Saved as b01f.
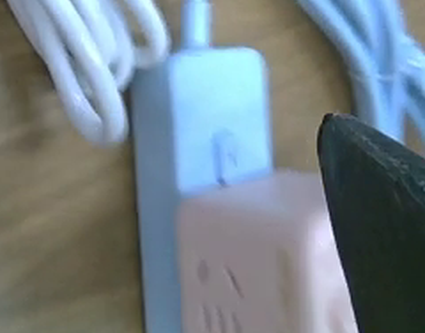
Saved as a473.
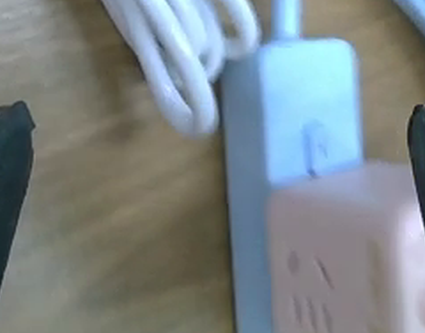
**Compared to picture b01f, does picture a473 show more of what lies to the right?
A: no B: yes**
A

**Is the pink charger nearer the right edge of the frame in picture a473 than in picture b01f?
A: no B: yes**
B

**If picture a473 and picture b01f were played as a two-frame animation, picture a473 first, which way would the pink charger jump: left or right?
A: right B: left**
B

